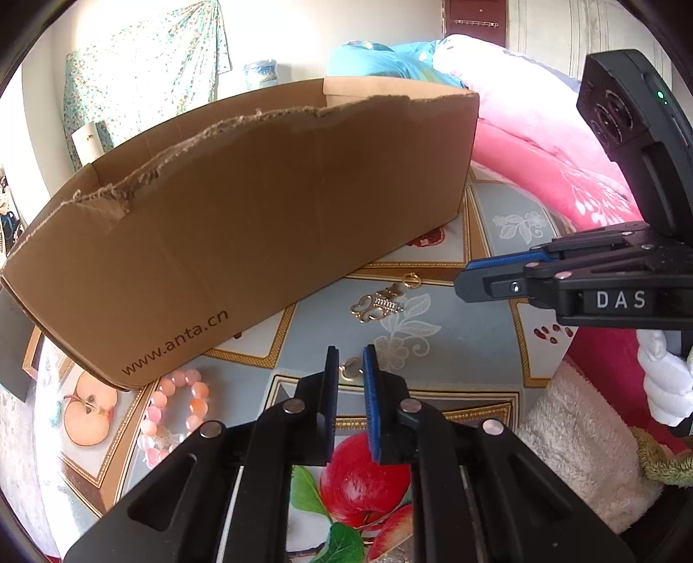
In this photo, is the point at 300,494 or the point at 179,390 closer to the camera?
the point at 300,494

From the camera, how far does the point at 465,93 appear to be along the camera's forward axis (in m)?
0.144

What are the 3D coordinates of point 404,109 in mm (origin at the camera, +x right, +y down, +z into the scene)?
(31, -98, 116)

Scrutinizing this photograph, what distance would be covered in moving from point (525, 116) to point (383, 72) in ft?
0.957

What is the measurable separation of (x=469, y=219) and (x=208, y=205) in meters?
0.215

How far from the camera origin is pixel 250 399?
0.127 metres

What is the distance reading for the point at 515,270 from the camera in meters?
0.112

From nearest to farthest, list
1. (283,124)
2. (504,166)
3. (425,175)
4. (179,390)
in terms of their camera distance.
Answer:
(283,124) → (179,390) → (425,175) → (504,166)

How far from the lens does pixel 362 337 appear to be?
15.1 cm

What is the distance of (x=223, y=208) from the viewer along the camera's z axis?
9.9cm

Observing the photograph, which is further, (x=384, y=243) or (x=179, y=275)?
(x=384, y=243)

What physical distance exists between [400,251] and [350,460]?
14.8 cm

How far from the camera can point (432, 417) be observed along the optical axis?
0.237 ft

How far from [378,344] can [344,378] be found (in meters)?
0.028

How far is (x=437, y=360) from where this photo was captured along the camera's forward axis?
138 millimetres

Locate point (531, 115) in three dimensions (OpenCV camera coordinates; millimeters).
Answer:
(325, -311, 305)

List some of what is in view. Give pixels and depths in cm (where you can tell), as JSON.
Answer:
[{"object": "white fluffy towel", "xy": [580, 433]}, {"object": "gold ring", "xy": [411, 280]}, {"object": "pink bead bracelet", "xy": [173, 411]}, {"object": "torn brown cardboard box", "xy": [243, 225], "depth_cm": 11.1}, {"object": "gold butterfly charm", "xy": [377, 305], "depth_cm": 16.5}]

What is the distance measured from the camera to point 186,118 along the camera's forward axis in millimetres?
201
